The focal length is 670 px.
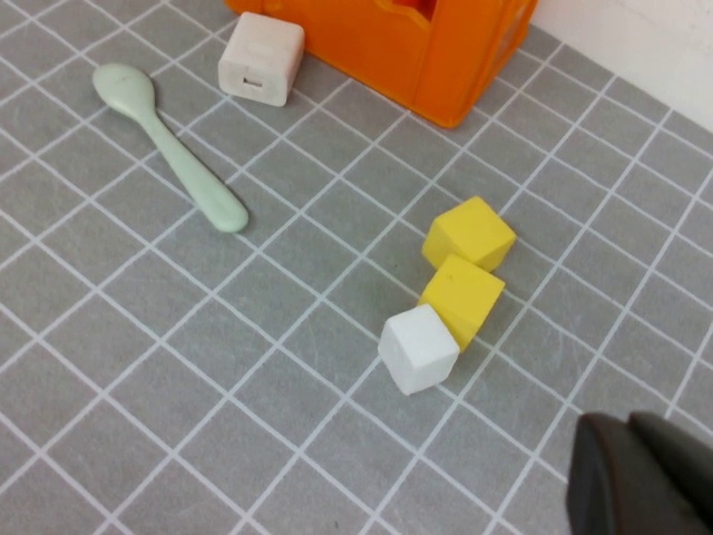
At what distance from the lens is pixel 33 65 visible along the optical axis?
0.461 metres

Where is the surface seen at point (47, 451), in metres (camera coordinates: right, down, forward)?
(-0.152, 0.084, 0.338)

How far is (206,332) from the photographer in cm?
38.1

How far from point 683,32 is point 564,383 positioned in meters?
0.283

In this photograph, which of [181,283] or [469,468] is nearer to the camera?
[469,468]

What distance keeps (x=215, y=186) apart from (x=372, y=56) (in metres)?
0.149

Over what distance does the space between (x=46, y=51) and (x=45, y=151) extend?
0.291 ft

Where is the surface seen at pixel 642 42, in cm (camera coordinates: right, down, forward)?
(21.7, -18.0, 51.4)

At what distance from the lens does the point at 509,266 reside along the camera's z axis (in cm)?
43.2

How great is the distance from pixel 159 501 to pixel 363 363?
0.419ft

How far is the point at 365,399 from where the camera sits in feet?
1.223

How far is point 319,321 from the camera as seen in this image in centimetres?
39.4

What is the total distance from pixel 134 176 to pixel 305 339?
0.506 ft

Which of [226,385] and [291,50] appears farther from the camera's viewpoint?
[291,50]

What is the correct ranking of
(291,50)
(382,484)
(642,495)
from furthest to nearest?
(291,50)
(382,484)
(642,495)

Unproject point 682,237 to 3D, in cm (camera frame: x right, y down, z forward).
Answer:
(22.4, -3.0, 46.5)

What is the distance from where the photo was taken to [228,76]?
46.3 centimetres

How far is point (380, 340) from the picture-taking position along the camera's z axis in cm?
37.9

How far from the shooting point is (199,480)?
1.115ft

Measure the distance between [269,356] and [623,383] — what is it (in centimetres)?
20.8

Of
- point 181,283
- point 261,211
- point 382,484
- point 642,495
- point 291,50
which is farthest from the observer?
point 291,50

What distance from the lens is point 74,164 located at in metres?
0.426
